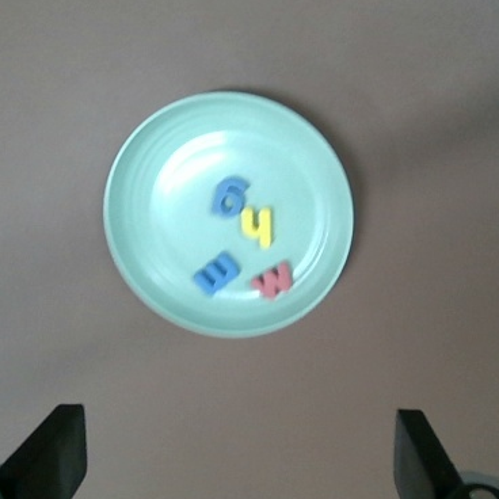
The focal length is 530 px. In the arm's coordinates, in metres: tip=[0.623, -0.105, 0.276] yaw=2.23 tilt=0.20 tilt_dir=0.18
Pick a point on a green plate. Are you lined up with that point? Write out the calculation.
Green plate: pixel (143, 244)
Where the gripper would land: (293, 223)
Gap right in the image ~ -0.127 m
Gap up in the image ~ -0.017 m
Image right, in the arm's axes = (cos(yaw), sin(yaw)) = (cos(2.23), sin(2.23)) = (-0.612, 0.790)
Image up, in the arm's axes = (-sin(yaw), cos(yaw)) = (-0.790, -0.612)
Move = gap right * image right + gap up * image up = -0.127 * (-0.612, 0.790) + (-0.017) * (-0.790, -0.612) = (0.091, -0.090) m
Target = tip + move = (0.623, -0.105) + (0.091, -0.090) = (0.714, -0.195) m
Length of the move = sqrt(0.091**2 + (-0.090)**2) = 0.128 m
Lined up (within 0.02 m)? 0.128 >= 0.02, so no
